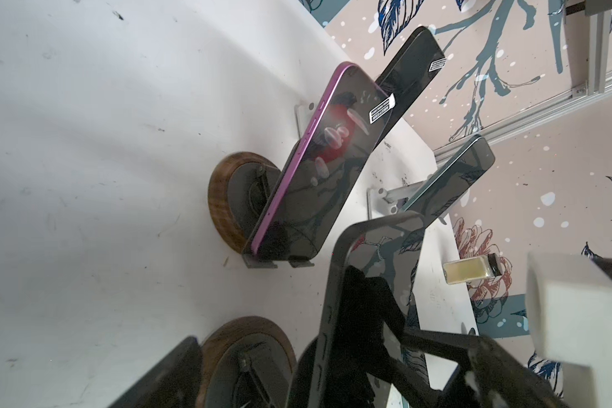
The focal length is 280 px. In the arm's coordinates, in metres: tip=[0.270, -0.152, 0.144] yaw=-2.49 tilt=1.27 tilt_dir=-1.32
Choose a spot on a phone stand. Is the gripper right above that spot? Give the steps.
Phone stand: pixel (240, 328)
Where the gripper would land: (156, 366)
Gap right in the image ≈ 0.047 m
Gap up in the image ≈ 0.025 m
Image right, in the arm's axes = (cos(yaw), sin(yaw)) = (cos(-2.49), sin(-2.49)) = (-0.795, -0.606)
Image up, in the arm's axes = (-sin(yaw), cos(yaw)) = (0.606, -0.795)
Move = gap right × image right + gap up × image up = 0.047 × (-0.795, -0.606) + 0.025 × (0.606, -0.795) = (-0.022, -0.048) m
New position = tip + move = (0.270, -0.152) + (-0.022, -0.048) = (0.248, -0.200) m
Distance to move = √((-0.022)² + (-0.048)²) = 0.053 m
Lined up (within 0.02 m)? 0.053 ≥ 0.02, so no
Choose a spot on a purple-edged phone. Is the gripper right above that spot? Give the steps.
Purple-edged phone: pixel (327, 159)
Where the gripper would land: (156, 366)
Gap right in the image ≈ 0.036 m
Gap up in the image ≈ 0.120 m
Image right, in the arm's axes = (cos(yaw), sin(yaw)) = (cos(-2.49), sin(-2.49)) = (-0.795, -0.606)
Image up, in the arm's axes = (-sin(yaw), cos(yaw)) = (0.606, -0.795)
Move = gap right × image right + gap up × image up = 0.036 × (-0.795, -0.606) + 0.120 × (0.606, -0.795) = (0.044, -0.117) m
New position = tip + move = (0.270, -0.152) + (0.044, -0.117) = (0.314, -0.269) m
Distance to move = √(0.044² + (-0.117)²) = 0.125 m
Lined up (within 0.02 m)? 0.125 ≥ 0.02, so no
